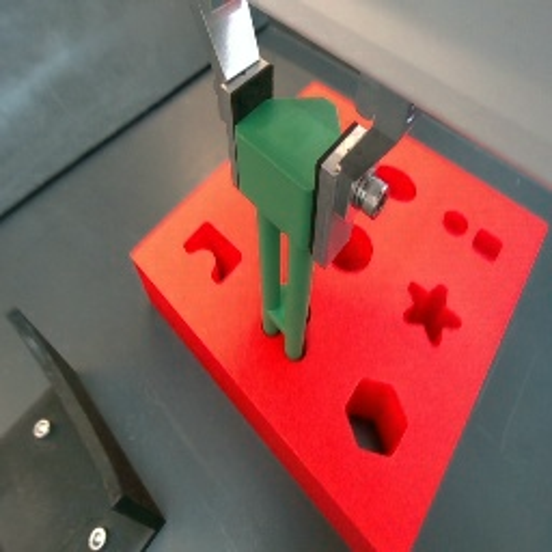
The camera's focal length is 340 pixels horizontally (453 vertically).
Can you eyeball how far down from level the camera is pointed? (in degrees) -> approximately 55°
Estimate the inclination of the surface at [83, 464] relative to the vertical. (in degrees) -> approximately 90°
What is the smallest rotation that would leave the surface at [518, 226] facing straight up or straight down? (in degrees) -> approximately 1°
